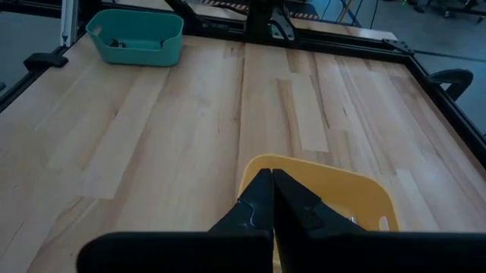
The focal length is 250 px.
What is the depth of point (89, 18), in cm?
51.3
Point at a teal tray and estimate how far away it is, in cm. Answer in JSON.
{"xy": [135, 36], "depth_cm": 48.9}
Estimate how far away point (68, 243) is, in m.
0.240
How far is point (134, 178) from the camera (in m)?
0.296
